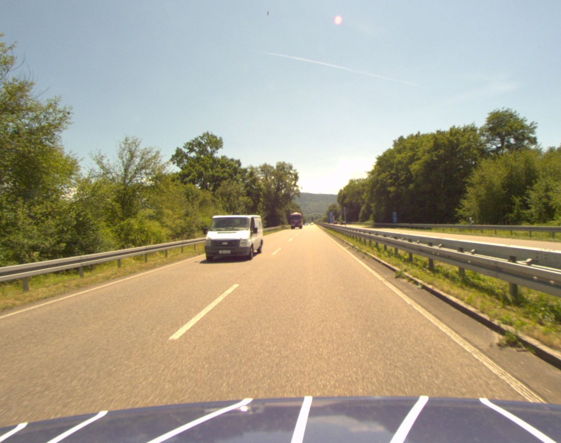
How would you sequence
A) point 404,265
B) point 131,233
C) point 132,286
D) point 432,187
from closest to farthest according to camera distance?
1. point 132,286
2. point 404,265
3. point 131,233
4. point 432,187

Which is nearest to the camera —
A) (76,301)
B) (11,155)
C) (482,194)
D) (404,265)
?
(76,301)

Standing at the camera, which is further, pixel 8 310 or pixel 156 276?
pixel 156 276

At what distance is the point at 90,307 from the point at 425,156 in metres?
47.2

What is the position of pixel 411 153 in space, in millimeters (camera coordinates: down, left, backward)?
(-10871, -21212, -53137)

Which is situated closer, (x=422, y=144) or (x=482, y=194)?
(x=482, y=194)

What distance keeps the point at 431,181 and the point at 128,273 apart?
4427 centimetres

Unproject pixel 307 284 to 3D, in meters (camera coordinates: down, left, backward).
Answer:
(1.65, -0.76, -8.91)

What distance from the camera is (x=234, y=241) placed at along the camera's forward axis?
1424 cm

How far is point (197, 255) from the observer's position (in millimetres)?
18230

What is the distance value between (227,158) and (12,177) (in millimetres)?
42626

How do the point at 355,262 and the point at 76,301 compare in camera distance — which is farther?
the point at 355,262

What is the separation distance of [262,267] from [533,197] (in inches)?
997

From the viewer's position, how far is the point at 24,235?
44.7ft

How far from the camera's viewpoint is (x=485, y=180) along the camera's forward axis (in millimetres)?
32958

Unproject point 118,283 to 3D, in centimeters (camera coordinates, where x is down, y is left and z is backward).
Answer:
(187, 485, -1078)

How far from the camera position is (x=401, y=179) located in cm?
5661

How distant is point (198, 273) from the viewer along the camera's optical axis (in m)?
11.9

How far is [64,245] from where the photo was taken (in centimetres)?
1385

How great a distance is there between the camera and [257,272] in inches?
457

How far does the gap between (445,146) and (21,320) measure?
49.8m

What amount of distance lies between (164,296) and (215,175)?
44756 mm

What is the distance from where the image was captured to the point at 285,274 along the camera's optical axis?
10933 mm
